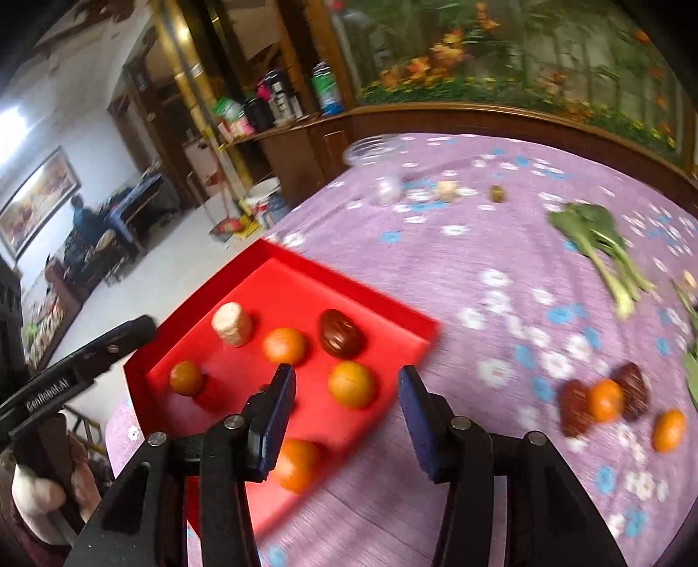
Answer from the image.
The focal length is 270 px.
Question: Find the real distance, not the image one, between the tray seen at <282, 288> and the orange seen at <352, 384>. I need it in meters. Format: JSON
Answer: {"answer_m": 0.155}

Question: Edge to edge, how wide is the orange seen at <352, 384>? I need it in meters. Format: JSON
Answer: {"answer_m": 0.034}

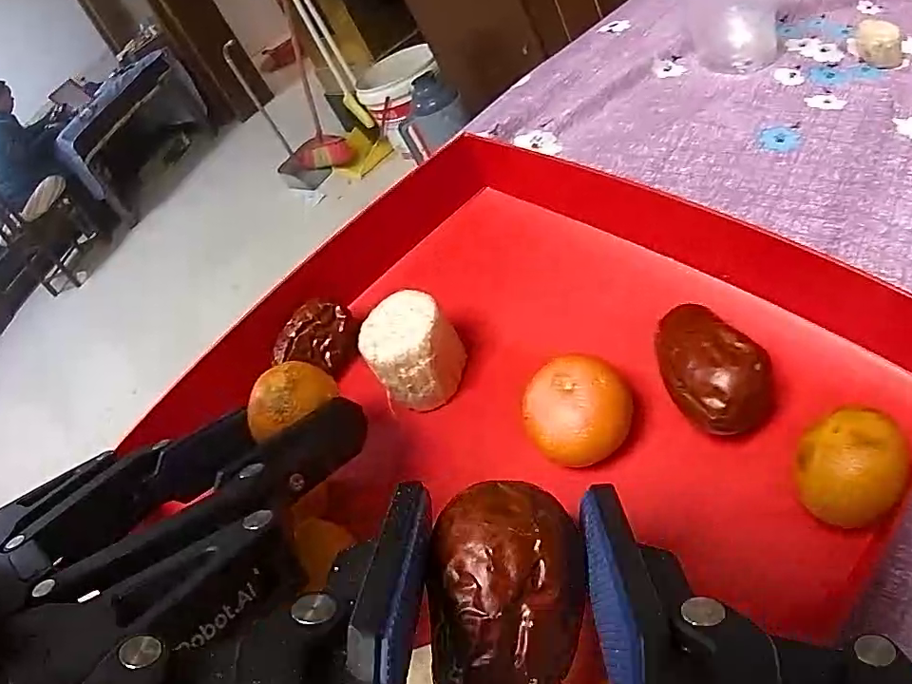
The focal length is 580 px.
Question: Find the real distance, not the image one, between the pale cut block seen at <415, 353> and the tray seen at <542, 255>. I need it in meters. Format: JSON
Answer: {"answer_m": 0.079}

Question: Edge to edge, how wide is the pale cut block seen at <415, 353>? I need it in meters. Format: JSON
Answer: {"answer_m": 0.031}

